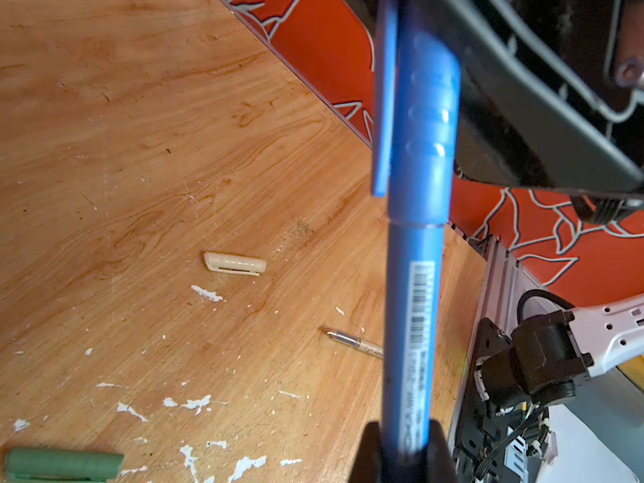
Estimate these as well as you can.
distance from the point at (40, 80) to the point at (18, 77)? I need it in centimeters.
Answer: They're about 1.5 centimeters apart.
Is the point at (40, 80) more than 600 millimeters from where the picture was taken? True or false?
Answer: false
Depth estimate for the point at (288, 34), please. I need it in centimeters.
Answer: Roughly 69.7 centimeters from the viewpoint.
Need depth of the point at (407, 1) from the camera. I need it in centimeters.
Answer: I'd say 6.4 centimeters.
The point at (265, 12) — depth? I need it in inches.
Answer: Approximately 27.5 inches.
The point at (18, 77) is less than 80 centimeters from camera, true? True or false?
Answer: true
